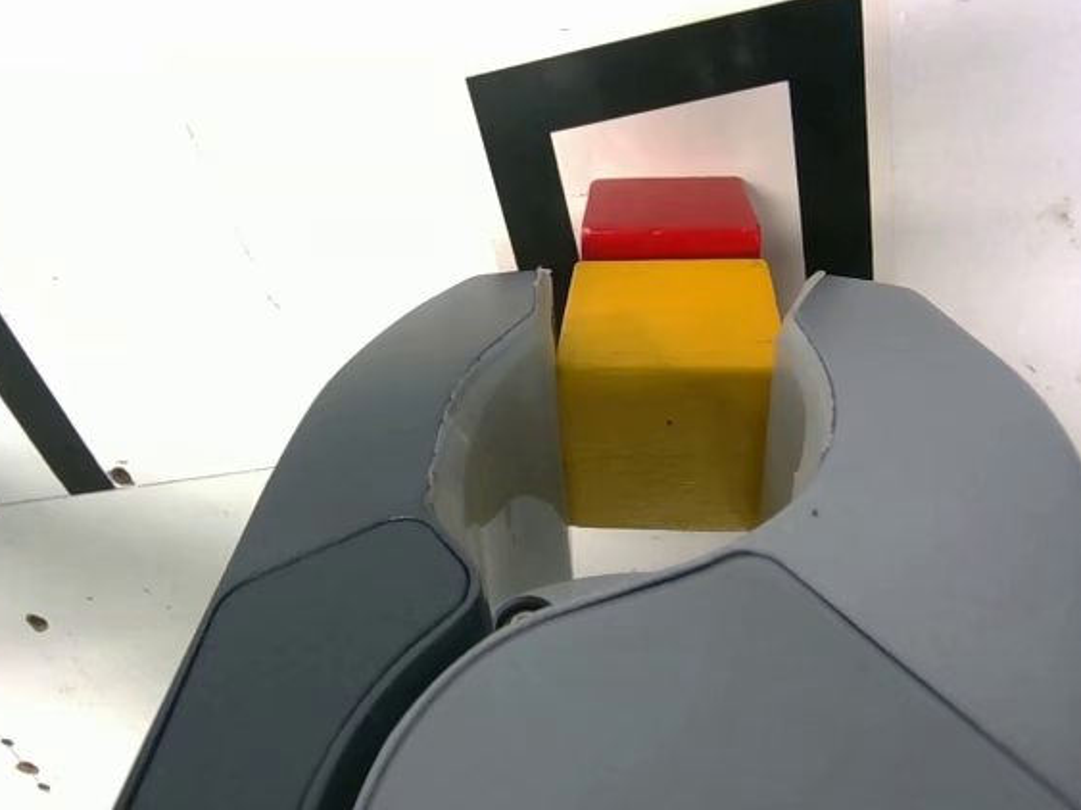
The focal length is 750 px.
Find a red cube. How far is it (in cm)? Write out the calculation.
Pixel: (669, 215)
Edge pixels: (584, 218), (759, 218)
Size in pixels = 759 − 584 = 175 px
Actual size ≈ 3.9 cm
Depth = focal length × actual size ÷ size in pixels = 750 × 3.9 ÷ 175 = 16.7 cm
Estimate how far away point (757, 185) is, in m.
0.200
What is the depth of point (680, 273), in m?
0.150
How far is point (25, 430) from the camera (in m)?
0.264
